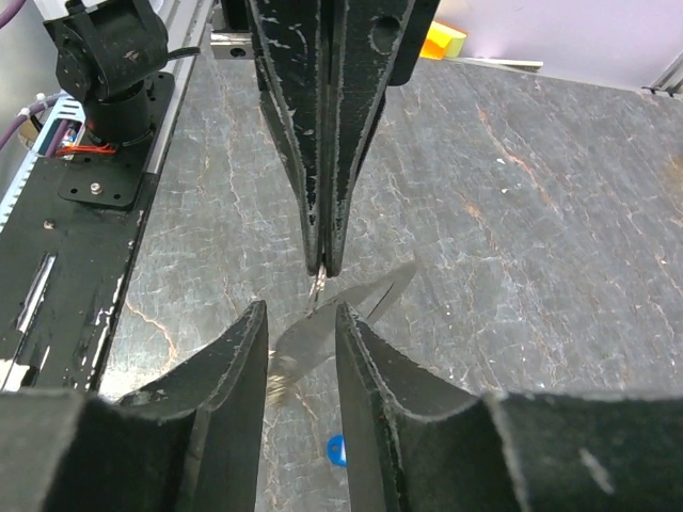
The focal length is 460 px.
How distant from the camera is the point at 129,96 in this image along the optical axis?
0.411m

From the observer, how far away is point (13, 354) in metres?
0.333

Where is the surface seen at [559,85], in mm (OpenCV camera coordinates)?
(306, -241, 675)

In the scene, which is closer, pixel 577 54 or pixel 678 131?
pixel 678 131

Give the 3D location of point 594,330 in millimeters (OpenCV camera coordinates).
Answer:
(243, 72, 463)

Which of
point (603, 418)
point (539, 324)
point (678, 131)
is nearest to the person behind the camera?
point (603, 418)

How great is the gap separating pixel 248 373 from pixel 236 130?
0.459 m

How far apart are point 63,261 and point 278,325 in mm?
195

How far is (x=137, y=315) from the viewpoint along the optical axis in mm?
375

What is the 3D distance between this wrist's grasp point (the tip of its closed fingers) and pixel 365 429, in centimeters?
7.9

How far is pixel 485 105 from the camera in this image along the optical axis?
61.8 centimetres

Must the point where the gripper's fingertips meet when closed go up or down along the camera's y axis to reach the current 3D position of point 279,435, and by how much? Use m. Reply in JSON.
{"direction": "down", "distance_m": 0.120}

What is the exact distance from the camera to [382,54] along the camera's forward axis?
127mm

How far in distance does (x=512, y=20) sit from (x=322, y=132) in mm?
683

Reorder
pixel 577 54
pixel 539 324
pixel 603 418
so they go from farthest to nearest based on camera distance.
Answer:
pixel 577 54, pixel 539 324, pixel 603 418

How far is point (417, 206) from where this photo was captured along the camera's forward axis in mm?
502

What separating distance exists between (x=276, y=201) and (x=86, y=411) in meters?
0.443

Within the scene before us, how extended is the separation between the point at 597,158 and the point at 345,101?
575mm

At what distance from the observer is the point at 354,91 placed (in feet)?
0.431

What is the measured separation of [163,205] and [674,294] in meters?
0.533

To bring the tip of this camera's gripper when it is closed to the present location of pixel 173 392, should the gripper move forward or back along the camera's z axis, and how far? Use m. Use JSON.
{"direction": "back", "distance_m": 0.074}

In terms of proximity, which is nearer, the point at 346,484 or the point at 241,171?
the point at 346,484

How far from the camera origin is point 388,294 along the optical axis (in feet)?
1.431

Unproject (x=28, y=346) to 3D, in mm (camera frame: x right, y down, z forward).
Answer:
(-246, 71, 341)

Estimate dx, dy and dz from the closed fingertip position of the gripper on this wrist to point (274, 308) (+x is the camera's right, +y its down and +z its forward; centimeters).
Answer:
(-4.6, 2.9, 25.5)

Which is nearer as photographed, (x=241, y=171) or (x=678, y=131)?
(x=241, y=171)

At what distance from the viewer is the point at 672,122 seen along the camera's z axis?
67.9cm
